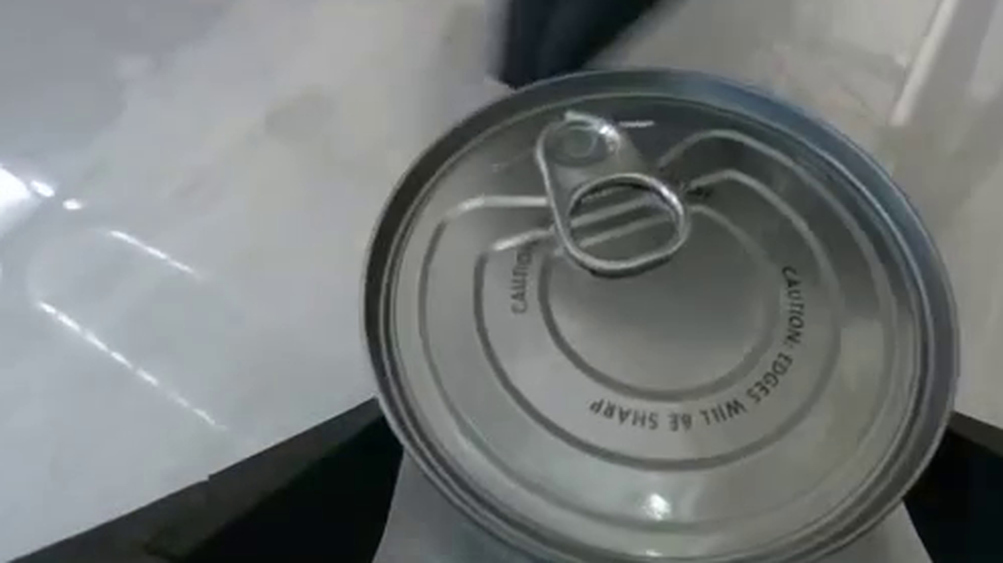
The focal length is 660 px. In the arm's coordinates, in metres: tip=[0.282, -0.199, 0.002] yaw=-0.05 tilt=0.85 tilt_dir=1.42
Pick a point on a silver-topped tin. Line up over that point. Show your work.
Silver-topped tin: at (659, 310)
Going straight down, the gripper lands at: (648, 424)
Error right in the image ~ -0.001 m
Error up in the image ~ 0.010 m
Image right, in the arm's axes = (cos(yaw), sin(yaw)) = (cos(-0.05), sin(-0.05)) = (0.999, -0.050)
Image up, in the arm's axes = (-sin(yaw), cos(yaw)) = (0.050, 0.999)
Move = error right * image right + error up * image up = -0.001 * (0.999, -0.050) + 0.010 * (0.050, 0.999) = (0.000, 0.010) m
Target = tip + move = (0.282, -0.199) + (0.000, 0.010) = (0.282, -0.189) m
Distance to move = sqrt(0.000**2 + 0.010**2) = 0.010 m
Lined up already (within 0.02 m)? 0.010 < 0.02, so yes
